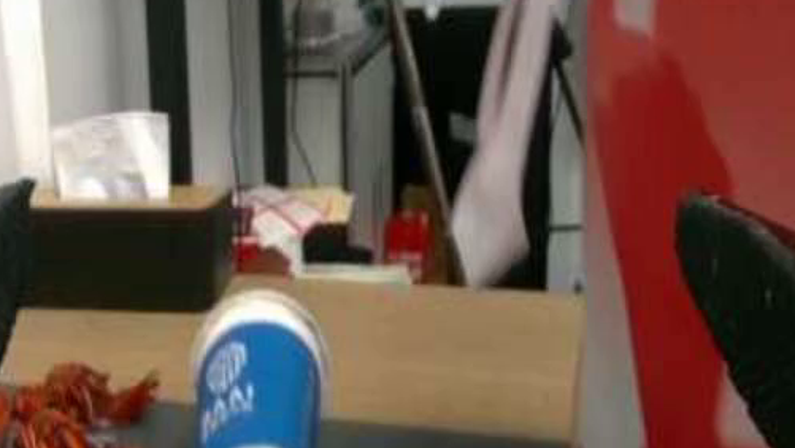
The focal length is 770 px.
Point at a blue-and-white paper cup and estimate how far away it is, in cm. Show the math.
Location: (259, 355)
Opposite edges: (199, 436), (314, 436)
Apparent span = 314 - 199 = 115 px
Actual span ~ 6.5 cm
Distance = focal length * actual span / apparent span = 770 * 6.5 / 115 = 43.5 cm
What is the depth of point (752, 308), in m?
0.102
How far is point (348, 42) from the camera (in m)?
2.016
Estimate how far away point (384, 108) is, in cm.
255.5
